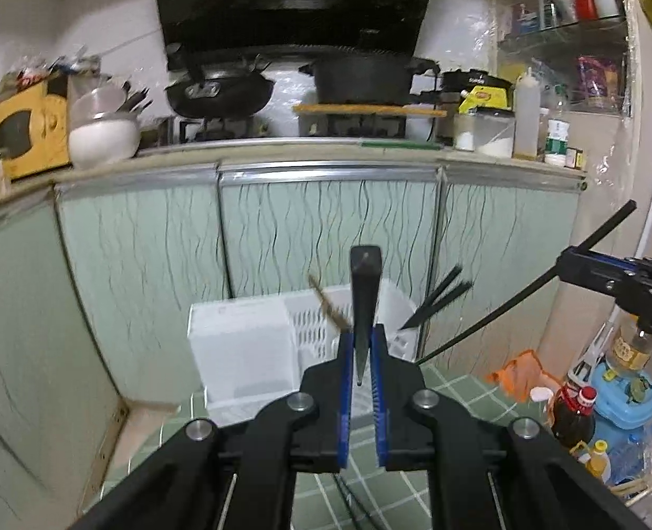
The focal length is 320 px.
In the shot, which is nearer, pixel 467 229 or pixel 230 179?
pixel 230 179

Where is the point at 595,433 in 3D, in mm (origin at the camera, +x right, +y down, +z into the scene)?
(681, 447, 529)

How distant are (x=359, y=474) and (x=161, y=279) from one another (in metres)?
0.577

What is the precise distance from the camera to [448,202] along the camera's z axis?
0.630 m

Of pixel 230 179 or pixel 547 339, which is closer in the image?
pixel 230 179

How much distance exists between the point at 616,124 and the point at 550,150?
20.8cm

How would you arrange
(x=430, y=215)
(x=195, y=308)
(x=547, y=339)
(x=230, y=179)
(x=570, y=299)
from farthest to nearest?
(x=547, y=339), (x=570, y=299), (x=430, y=215), (x=230, y=179), (x=195, y=308)

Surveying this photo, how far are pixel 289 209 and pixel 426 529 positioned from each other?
579 millimetres

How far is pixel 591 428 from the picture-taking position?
497 mm

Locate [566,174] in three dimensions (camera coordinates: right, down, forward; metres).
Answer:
(0.600, -0.230, 0.627)

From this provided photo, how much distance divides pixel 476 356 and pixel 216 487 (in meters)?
0.913

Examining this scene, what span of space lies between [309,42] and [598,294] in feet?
3.898

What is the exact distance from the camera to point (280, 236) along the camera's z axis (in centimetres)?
65.5

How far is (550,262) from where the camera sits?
72.1 cm

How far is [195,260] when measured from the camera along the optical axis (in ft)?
2.163

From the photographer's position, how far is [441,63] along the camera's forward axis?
1.006m

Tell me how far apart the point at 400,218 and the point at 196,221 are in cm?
42.4

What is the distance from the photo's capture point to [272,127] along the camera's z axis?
3.595ft

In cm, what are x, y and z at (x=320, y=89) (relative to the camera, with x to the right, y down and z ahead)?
(-2.5, -49.3, 81.4)

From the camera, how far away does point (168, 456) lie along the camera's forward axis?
55 mm

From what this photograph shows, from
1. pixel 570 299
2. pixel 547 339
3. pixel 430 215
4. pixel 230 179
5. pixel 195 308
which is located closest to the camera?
pixel 195 308

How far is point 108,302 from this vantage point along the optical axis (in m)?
0.683

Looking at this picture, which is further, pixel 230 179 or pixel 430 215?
pixel 430 215
